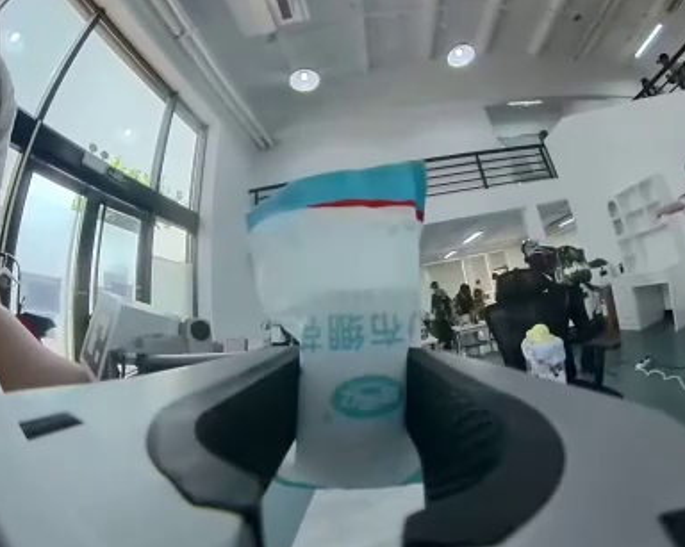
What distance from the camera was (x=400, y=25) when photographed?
373.2cm

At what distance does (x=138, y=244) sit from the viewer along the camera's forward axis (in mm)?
2880

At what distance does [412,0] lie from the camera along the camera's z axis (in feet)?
10.471

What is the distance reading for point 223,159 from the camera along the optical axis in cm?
419.2

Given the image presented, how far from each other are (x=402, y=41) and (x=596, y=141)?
4.149 m

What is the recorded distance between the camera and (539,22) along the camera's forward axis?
3.332m

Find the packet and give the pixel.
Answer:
(339, 302)

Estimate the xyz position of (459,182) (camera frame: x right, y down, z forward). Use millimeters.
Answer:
(2236, -1683, 4625)

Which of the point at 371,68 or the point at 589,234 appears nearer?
the point at 589,234

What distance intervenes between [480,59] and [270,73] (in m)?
4.851

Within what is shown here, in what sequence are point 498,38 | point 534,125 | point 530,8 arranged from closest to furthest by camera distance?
1. point 530,8
2. point 498,38
3. point 534,125

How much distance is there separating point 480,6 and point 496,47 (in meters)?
1.284

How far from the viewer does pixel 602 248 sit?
3.226 m

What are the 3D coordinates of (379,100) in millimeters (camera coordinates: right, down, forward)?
(754, -3640, 4890)

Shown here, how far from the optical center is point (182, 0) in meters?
2.512

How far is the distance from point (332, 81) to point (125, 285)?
18.082 feet

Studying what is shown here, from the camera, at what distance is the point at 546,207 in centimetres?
429.5

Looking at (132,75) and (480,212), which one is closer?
(132,75)
